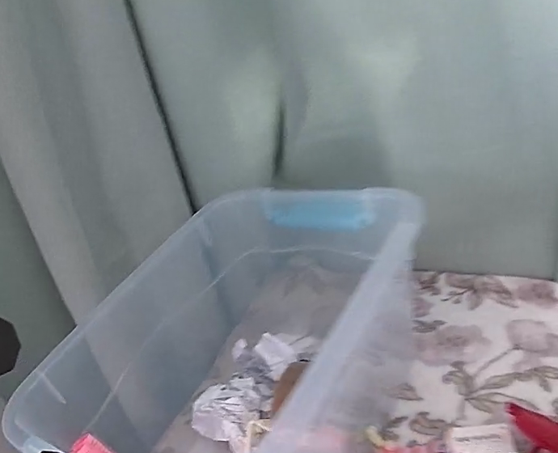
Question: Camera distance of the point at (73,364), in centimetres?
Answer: About 32.9cm.

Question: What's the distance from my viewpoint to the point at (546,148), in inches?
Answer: The depth is 14.7in.

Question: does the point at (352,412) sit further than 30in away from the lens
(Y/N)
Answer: N

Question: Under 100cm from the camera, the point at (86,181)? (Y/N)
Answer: Y

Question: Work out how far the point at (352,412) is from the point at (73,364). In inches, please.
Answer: It comes to 7.9in.

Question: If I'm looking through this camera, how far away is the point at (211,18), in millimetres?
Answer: Roughly 419mm from the viewpoint.

